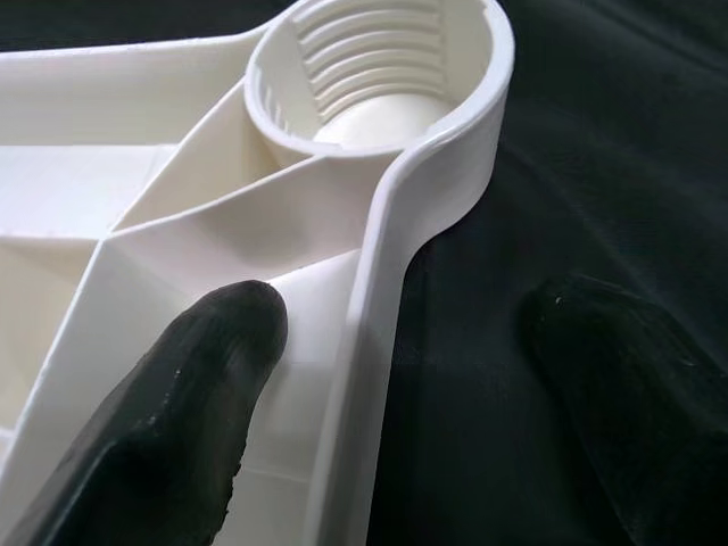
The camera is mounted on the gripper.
Looking through the camera, the empty threaded socket at [375, 80] is about 128mm away.
Looking through the camera, the surface at [621, 124] is about 116mm away.
Looking through the camera, the surface at [242, 264] is about 111mm away.
Looking through the camera, the surface at [453, 122] is about 88mm away.
Looking through the camera, the surface at [521, 363] is about 99mm away.
Looking through the camera, the surface at [124, 172] is about 149mm away.
Taking depth into account, the surface at [242, 264] and the empty threaded socket at [375, 80] are 63mm apart.
The surface at [206, 173] is at a depth of 119mm.
